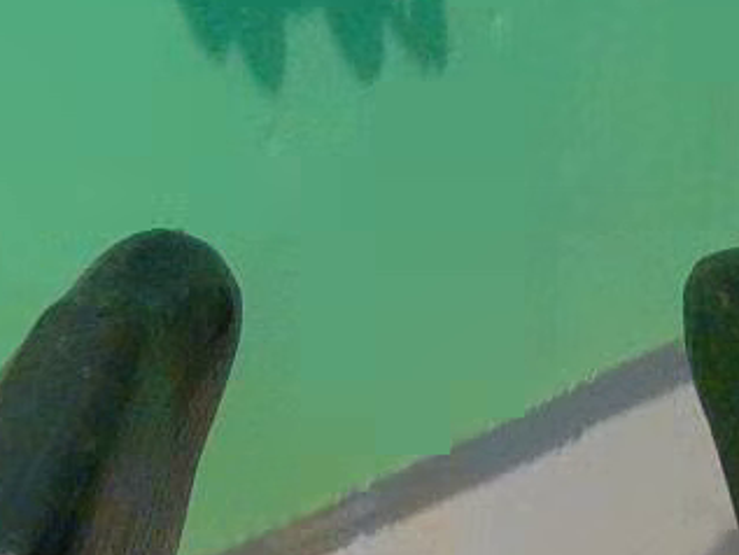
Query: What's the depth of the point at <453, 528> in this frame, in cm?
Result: The depth is 30.0 cm.
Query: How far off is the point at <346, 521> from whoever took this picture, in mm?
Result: It's about 272 mm away.
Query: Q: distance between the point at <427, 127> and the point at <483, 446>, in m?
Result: About 0.116 m, straight-line.
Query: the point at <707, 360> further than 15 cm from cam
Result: no
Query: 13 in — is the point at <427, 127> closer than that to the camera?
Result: yes
